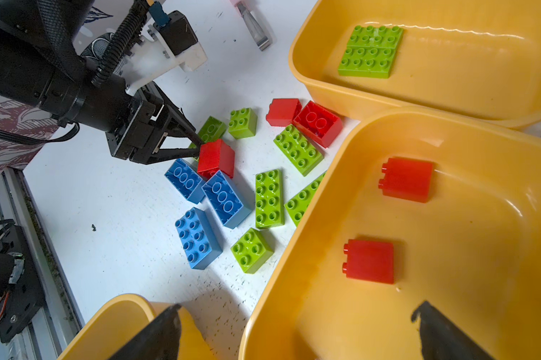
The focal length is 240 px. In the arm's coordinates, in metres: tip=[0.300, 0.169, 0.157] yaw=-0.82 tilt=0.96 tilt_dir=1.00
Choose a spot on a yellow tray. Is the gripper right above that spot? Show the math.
Yellow tray: at (505, 249)
Spot straight below the gripper: (352, 310)
Gap right in the picture ≈ 0.126 m
Gap up in the picture ≈ 0.040 m
Picture right, in the arm's axes = (cos(yaw), sin(yaw)) = (cos(-0.82), sin(-0.82)) = (0.682, -0.731)
Picture up, in the arm's axes = (-sin(yaw), cos(yaw)) = (0.731, 0.682)
Move = gap right × picture right + gap up × picture up = 0.126 × (0.682, -0.731) + 0.040 × (0.731, 0.682) = (0.115, -0.065) m
New position = tip + move = (0.300, 0.169) + (0.115, -0.065) = (0.415, 0.104) m
Length of the move = √(0.115² + (-0.065)²) = 0.132 m
Lined up (within 0.02 m)? 0.132 ≥ 0.02, so no
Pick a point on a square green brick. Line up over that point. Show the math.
Square green brick: at (252, 250)
Spot straight below the gripper: (352, 310)
Gap right in the picture ≈ -0.094 m
Gap up in the picture ≈ 0.052 m
Picture right, in the arm's axes = (cos(yaw), sin(yaw)) = (cos(-0.82), sin(-0.82)) = (0.682, -0.731)
Picture up, in the arm's axes = (-sin(yaw), cos(yaw)) = (0.731, 0.682)
Move = gap right × picture right + gap up × picture up = -0.094 × (0.682, -0.731) + 0.052 × (0.731, 0.682) = (-0.026, 0.104) m
New position = tip + move = (0.300, 0.169) + (-0.026, 0.104) = (0.274, 0.273) m
Length of the move = √((-0.026)² + 0.104²) = 0.107 m
Lined up before moving (within 0.02 m)? 0.107 ≥ 0.02, so no
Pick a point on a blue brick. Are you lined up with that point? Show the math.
Blue brick: at (202, 249)
Spot straight below the gripper: (352, 310)
Gap right in the picture ≈ -0.160 m
Gap up in the picture ≈ 0.059 m
Picture right, in the arm's axes = (cos(yaw), sin(yaw)) = (cos(-0.82), sin(-0.82)) = (0.682, -0.731)
Picture up, in the arm's axes = (-sin(yaw), cos(yaw)) = (0.731, 0.682)
Move = gap right × picture right + gap up × picture up = -0.160 × (0.682, -0.731) + 0.059 × (0.731, 0.682) = (-0.066, 0.157) m
New position = tip + move = (0.300, 0.169) + (-0.066, 0.157) = (0.234, 0.326) m
Length of the move = √((-0.066)² + 0.157²) = 0.170 m
Lined up (within 0.02 m)? 0.170 ≥ 0.02, so no
